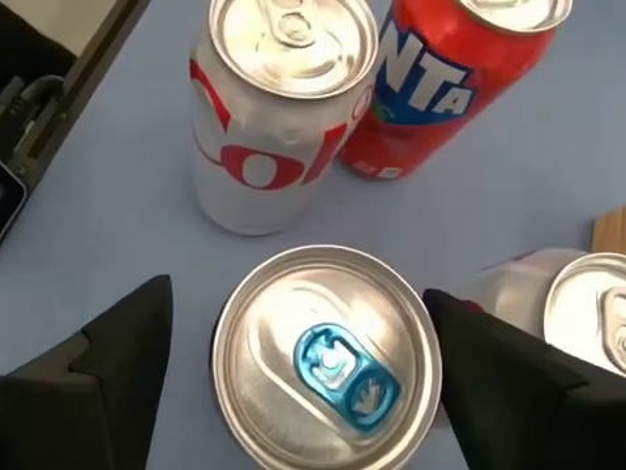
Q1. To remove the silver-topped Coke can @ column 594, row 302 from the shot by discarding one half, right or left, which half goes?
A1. right

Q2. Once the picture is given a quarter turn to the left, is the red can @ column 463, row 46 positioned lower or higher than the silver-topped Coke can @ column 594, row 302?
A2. lower

